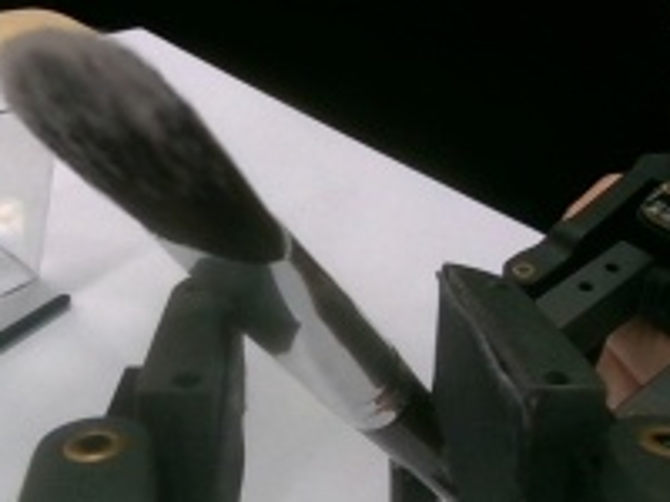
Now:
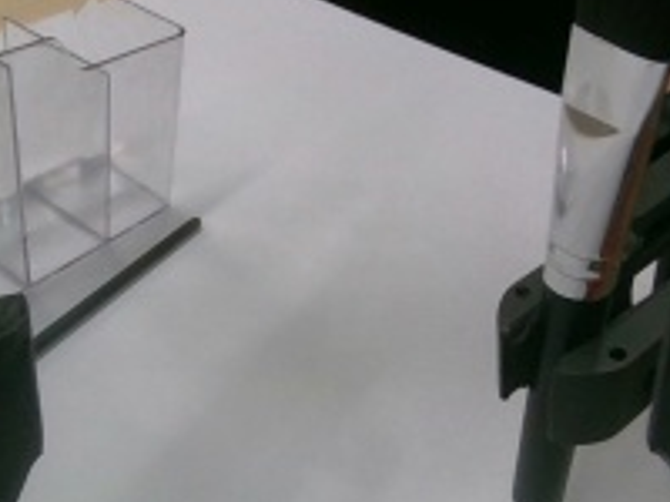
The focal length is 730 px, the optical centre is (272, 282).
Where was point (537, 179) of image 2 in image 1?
[433, 275]
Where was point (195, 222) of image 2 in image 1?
[64, 299]
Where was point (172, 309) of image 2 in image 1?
[23, 396]
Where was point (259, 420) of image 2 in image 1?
out of view
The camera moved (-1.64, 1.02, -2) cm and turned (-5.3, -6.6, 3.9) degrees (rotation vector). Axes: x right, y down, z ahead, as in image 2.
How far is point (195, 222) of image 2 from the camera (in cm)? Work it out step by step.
Same point in image 1: (64, 299)
Lens distortion: small
Corrected for the turn = (64, 299) rotated by (5.3, 6.6, -3.9) degrees = (152, 243)
Disparity in x = 152 − 195 = -43 px
Pixels from centre = 152 − 272 = -120 px
Depth = (focal length × move right − pixels from centre × move ahead) / disparity = (730 × (-1.64) − (-120) × (-2)) / (-43) = (-1197.2 − 240) / (-43) = -1437.2 / (-43) = 33.4 cm
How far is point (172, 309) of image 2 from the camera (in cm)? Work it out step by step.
Same point in image 1: (23, 396)
Lens distortion: small
Corrected for the turn = (23, 396) rotated by (5.3, 6.6, -3.9) degrees = (121, 338)
Disparity in x = 121 − 172 = -51 px
Pixels from centre = 121 − 272 = -151 px
Depth = (focal length × move right − pixels from centre × move ahead) / disparity = (730 × (-1.64) − (-151) × (-2)) / (-51) = (-1197.2 − 302) / (-51) = -1499.2 / (-51) = 29.4 cm
